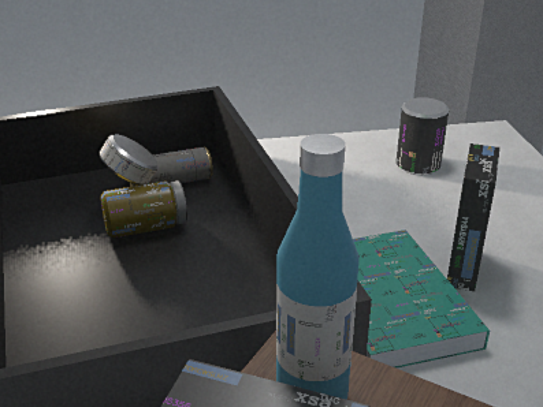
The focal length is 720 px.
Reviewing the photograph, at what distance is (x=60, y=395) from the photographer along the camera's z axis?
0.677m

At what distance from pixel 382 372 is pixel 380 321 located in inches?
9.12

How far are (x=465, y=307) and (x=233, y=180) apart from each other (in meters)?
0.458

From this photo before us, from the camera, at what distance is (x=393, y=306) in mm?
875

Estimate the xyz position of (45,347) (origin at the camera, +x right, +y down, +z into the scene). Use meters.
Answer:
(-0.272, 0.174, 0.845)

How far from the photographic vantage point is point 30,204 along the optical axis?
3.680 feet

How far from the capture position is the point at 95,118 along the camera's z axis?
116.7 centimetres

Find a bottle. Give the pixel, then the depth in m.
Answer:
(318, 276), 0.505 m

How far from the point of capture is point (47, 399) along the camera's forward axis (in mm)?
674

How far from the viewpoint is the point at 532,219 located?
1.093 metres

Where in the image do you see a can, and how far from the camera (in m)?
[182, 167], 1.144 m

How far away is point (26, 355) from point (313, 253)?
48.3cm

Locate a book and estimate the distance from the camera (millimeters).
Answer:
(413,305), 877 millimeters

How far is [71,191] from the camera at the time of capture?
115.4 centimetres

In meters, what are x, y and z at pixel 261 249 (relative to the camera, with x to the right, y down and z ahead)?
(-0.014, 0.065, 1.020)

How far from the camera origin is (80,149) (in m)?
1.187
